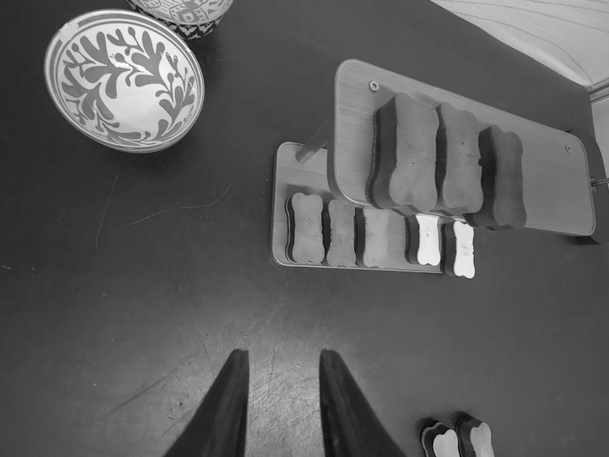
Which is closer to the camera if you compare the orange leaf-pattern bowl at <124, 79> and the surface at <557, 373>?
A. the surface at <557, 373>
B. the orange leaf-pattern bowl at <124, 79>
B
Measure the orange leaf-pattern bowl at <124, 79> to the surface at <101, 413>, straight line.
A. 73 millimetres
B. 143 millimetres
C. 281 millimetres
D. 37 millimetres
C
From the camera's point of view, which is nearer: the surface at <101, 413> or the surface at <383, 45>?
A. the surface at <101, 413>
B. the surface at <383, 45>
A
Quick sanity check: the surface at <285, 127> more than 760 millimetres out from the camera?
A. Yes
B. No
B
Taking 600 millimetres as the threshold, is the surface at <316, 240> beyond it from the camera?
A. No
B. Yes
A
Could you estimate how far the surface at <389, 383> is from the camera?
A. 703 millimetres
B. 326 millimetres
B
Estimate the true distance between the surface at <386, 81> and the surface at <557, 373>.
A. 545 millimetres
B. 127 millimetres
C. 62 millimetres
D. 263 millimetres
A
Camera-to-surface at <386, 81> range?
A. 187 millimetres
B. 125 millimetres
A
